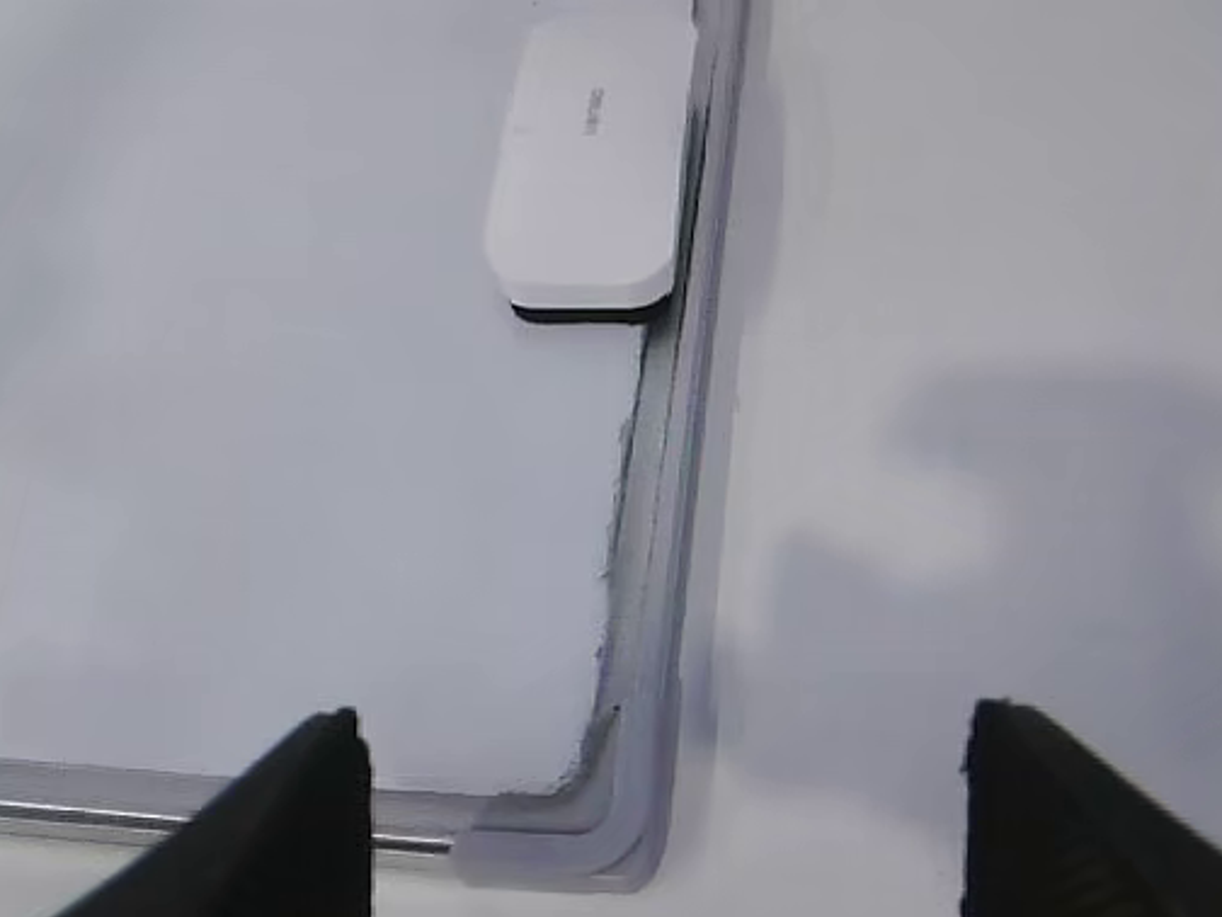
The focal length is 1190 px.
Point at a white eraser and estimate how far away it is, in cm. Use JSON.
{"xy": [587, 178], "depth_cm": 38.7}
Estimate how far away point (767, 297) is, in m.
0.407
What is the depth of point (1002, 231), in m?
0.415
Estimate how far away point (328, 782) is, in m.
0.106
